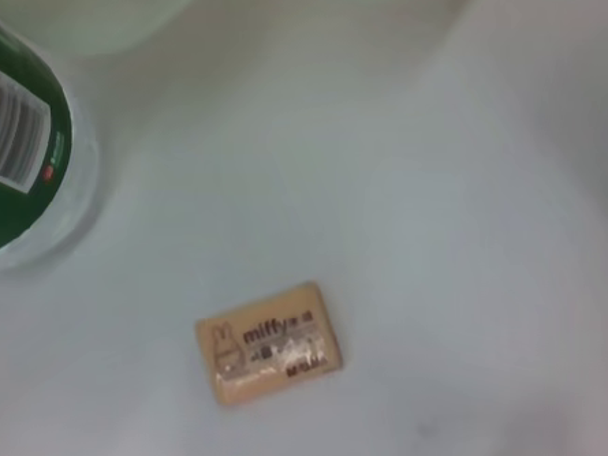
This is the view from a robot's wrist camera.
1. Measure the surface at (413, 351) to the tan eraser near (268, 343), straight line. Measure in m.
0.036 m
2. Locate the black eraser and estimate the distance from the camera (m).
No black eraser in this image
3. Say the depth of the surface at (197, 138). Measure in m.
0.221 m
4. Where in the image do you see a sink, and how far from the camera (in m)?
Sink not found
